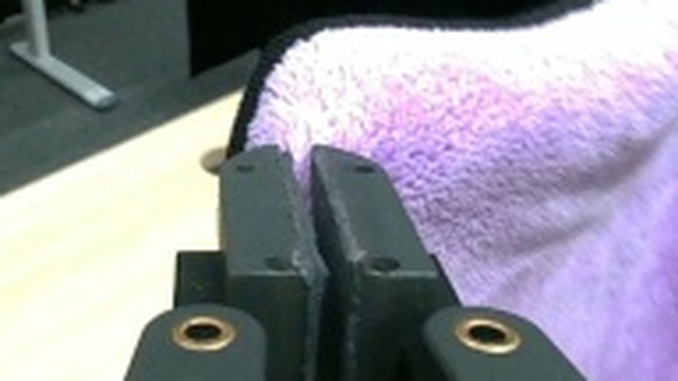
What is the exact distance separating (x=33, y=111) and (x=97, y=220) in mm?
1718

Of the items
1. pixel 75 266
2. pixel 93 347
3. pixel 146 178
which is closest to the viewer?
pixel 93 347

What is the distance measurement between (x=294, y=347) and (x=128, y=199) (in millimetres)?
531

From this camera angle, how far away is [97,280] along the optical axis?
19.92 inches

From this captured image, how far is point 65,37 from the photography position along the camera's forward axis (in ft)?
8.32

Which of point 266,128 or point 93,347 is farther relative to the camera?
point 93,347

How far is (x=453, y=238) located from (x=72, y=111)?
2142mm

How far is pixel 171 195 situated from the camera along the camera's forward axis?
1.951ft

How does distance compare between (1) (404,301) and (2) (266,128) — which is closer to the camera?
(1) (404,301)

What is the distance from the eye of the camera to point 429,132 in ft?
0.47

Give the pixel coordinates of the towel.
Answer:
(573, 160)

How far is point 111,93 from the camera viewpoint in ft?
7.08

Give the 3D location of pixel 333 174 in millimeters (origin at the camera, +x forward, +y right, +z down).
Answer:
(99, -1, -2)

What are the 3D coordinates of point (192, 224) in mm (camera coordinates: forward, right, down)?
(568, -111, 25)

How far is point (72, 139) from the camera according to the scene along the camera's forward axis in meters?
2.00

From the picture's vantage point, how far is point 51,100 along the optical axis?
215.6 cm

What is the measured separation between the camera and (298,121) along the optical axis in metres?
0.12

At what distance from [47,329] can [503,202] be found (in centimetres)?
38.5
